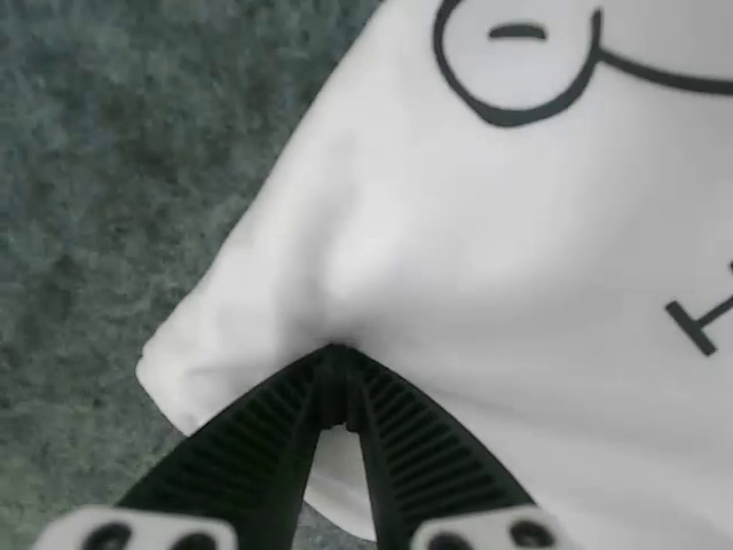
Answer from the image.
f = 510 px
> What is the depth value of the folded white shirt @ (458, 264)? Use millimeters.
113
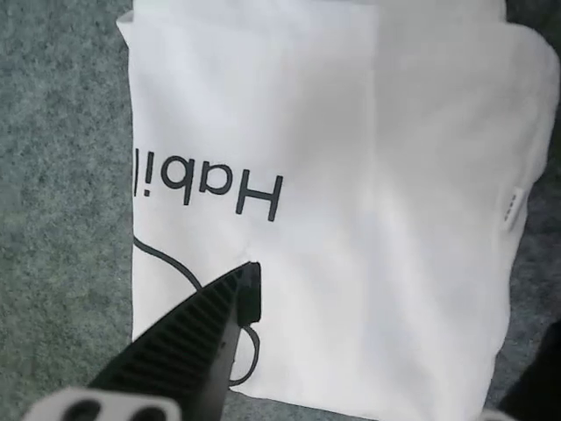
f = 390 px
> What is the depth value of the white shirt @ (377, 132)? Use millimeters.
160
